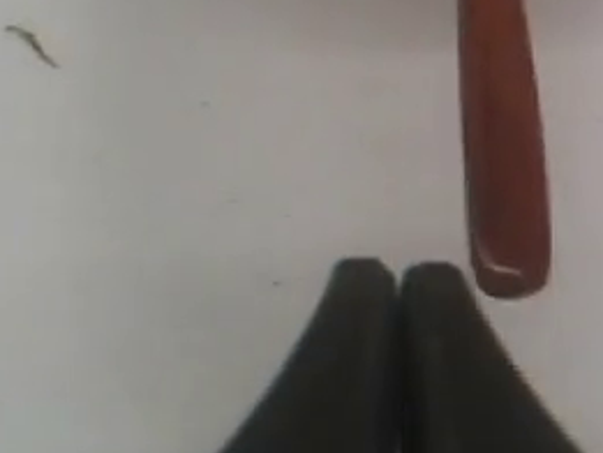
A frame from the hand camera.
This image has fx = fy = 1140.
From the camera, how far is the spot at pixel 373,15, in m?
0.275 m.
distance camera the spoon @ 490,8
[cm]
19.9 cm.
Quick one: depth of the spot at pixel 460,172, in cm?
29.6 cm.
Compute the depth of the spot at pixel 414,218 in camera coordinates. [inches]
11.8 in.
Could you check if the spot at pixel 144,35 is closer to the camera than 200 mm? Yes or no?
No.
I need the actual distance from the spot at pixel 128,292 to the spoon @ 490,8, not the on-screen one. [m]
0.137 m.
